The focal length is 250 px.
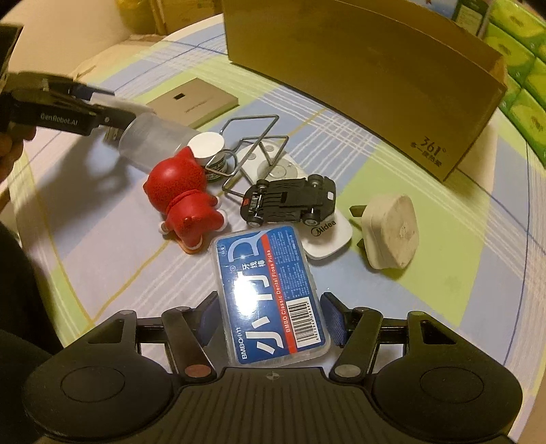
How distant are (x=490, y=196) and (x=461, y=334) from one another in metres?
0.173

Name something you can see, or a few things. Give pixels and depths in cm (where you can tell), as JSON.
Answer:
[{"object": "bent wire stand", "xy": [253, 150]}, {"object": "black toy car", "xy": [289, 198], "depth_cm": 16.0}, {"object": "clear floss pick case", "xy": [269, 293]}, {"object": "white remote control", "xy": [327, 235], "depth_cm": 17.3}, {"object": "cream wall plug", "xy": [392, 235], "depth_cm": 14.9}, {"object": "frosted plastic bottle", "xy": [153, 143], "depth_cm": 19.7}]

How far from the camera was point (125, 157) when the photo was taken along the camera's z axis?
0.696ft

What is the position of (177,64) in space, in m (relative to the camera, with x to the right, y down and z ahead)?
(-0.155, -0.278, 0.321)

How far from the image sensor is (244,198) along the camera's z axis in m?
0.176

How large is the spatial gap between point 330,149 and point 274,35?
15.5 cm

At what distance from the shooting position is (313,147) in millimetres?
231

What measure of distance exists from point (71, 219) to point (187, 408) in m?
0.239

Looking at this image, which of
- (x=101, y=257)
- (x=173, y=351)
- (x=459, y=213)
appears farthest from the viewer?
(x=459, y=213)

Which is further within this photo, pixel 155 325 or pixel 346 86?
pixel 346 86

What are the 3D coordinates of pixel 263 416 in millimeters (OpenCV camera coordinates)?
(-2, 37, 43)

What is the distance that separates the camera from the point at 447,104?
0.154 metres

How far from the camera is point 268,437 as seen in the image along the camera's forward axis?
3.7 centimetres

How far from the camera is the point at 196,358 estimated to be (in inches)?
2.47

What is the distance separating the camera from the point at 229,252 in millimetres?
147

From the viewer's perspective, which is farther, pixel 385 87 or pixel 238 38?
pixel 238 38

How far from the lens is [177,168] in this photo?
0.545ft

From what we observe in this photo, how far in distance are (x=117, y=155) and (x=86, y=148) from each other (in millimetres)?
66
